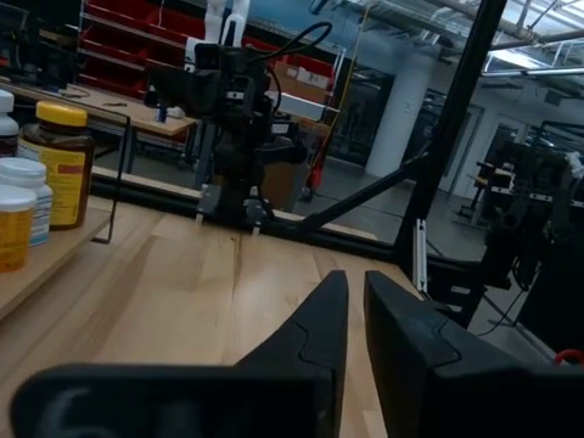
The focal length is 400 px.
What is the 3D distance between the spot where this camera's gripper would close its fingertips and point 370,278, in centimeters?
1.0

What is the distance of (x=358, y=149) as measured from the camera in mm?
5199

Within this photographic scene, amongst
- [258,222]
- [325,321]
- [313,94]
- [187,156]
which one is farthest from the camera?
[187,156]

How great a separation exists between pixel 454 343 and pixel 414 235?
753mm

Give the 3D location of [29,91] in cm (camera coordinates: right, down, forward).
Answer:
(-121.0, -58.9, 192.0)

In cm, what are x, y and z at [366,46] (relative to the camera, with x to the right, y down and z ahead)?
(95.9, -219.2, 496.0)

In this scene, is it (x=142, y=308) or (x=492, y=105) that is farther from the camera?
(x=492, y=105)

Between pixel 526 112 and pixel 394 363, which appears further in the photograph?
pixel 526 112

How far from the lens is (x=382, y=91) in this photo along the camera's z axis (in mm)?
5040

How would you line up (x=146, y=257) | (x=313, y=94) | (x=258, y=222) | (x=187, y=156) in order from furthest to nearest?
(x=187, y=156) → (x=313, y=94) → (x=258, y=222) → (x=146, y=257)

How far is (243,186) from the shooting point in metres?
0.750

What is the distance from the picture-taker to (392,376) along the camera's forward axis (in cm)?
7.8

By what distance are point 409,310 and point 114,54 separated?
156.94 inches

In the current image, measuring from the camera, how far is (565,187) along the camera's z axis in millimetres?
683

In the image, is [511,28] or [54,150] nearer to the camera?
[54,150]

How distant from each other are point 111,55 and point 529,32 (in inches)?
180.01

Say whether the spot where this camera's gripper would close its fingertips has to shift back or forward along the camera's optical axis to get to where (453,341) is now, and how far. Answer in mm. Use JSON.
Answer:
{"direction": "back", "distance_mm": 44}

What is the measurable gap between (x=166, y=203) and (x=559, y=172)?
748mm

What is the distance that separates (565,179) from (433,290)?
33.3 cm

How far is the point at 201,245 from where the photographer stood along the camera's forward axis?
65.6 centimetres

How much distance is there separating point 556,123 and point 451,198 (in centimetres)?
153.3

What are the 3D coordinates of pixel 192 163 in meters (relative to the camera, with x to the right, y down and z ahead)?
(-0.916, -0.515, 3.768)

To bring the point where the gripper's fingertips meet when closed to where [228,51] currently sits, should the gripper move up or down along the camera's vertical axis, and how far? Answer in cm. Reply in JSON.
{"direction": "up", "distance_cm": 26.9}

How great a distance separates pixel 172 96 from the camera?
556 millimetres

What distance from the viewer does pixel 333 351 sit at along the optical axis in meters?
0.063

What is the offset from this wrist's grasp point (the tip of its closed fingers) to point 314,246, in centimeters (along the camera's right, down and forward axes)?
(2.8, 3.5, 68.5)

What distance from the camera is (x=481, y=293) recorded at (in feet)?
2.647
